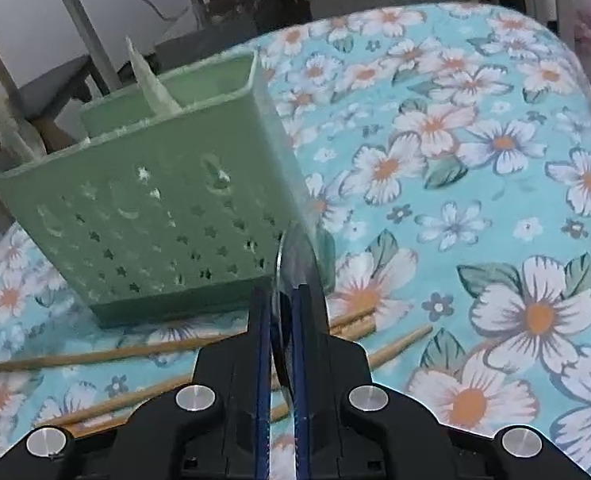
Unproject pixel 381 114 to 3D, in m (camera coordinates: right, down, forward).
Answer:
(0.075, -0.107, 0.405)

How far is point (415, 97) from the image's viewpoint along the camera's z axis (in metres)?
0.412

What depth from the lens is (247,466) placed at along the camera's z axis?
0.071 meters

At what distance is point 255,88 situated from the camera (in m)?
0.225

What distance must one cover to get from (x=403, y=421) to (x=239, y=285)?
240 mm

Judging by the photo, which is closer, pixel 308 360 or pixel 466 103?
pixel 308 360

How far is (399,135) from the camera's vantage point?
14.73 inches

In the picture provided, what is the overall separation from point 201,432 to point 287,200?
7.62 inches

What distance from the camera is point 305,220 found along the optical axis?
0.920 feet

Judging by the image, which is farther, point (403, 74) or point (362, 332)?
point (403, 74)

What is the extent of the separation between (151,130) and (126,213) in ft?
0.207

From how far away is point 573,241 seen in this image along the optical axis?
0.831ft

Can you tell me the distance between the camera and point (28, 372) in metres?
0.327

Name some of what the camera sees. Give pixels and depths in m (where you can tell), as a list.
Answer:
- dark stool (54,91): 1.179 m
- floral tablecloth (514,218): 0.282 m
- green perforated utensil basket (165,202): 0.263 m
- thin clear-grey spoon (300,258)

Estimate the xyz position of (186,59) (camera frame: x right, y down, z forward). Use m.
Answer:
(-0.288, -0.472, 1.199)

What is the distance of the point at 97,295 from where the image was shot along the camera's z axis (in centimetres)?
32.8

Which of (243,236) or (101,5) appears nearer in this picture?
(243,236)

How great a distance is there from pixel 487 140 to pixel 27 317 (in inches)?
15.88
